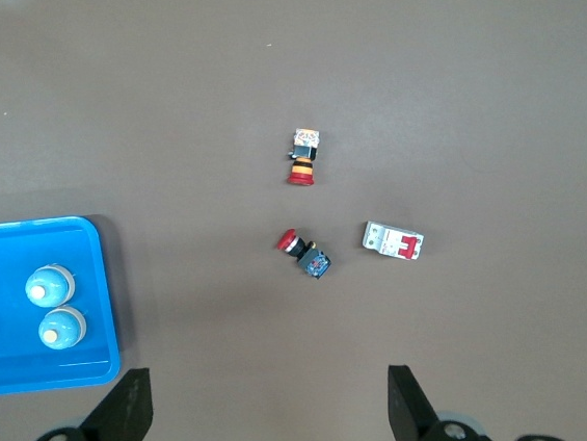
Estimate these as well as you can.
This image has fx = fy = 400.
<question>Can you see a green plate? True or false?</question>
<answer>false</answer>
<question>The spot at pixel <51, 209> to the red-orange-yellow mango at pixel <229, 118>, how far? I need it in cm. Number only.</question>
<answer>no red-orange-yellow mango in view</answer>
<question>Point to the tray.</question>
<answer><24, 375></answer>
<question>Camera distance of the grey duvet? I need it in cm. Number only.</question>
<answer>not in the image</answer>
